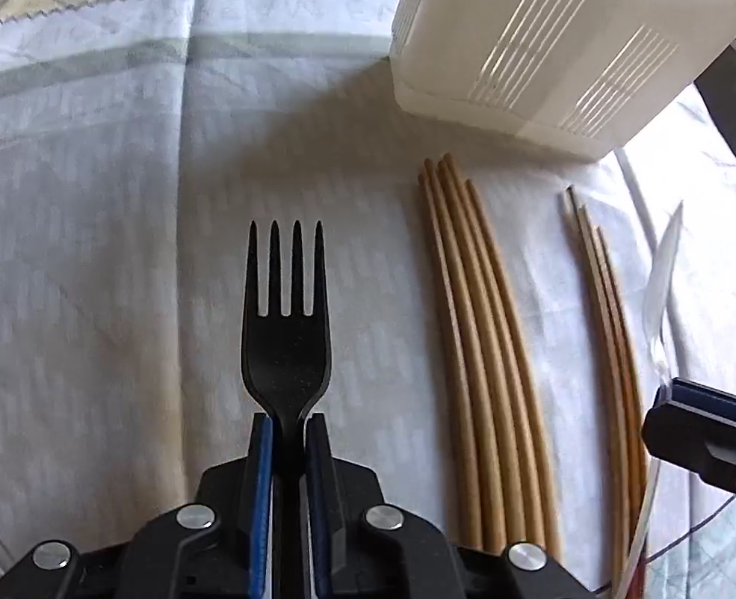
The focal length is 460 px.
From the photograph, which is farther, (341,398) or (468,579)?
(341,398)

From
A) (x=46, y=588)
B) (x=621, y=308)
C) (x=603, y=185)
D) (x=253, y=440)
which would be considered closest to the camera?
(x=46, y=588)

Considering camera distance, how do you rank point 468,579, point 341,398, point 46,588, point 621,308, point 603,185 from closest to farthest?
point 46,588 < point 468,579 < point 341,398 < point 621,308 < point 603,185

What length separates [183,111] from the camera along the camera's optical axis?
0.181m

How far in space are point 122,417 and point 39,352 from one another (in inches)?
1.62

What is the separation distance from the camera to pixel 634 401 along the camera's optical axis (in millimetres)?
189

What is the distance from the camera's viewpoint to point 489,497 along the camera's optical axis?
0.156 meters

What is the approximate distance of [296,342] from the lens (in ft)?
0.427

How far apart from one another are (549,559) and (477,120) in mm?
199

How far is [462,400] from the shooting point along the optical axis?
167 millimetres

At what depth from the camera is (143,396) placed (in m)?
0.140

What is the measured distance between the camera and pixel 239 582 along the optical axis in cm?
6.4

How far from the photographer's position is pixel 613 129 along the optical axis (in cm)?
20.9

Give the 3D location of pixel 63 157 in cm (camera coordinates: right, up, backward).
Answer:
(-12.8, 6.4, -16.0)

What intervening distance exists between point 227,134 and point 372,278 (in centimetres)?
8.7

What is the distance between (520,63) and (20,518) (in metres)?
0.265

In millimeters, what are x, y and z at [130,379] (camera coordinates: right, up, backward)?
(-81, -27, -141)

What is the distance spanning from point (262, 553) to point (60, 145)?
186 millimetres

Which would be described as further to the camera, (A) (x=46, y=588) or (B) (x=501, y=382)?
(B) (x=501, y=382)

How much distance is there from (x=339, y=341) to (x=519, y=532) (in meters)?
0.102

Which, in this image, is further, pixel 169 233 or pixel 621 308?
pixel 621 308

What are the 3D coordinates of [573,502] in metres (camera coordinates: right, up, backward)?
(0.091, -0.083, -0.169)

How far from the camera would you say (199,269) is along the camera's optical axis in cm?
16.0
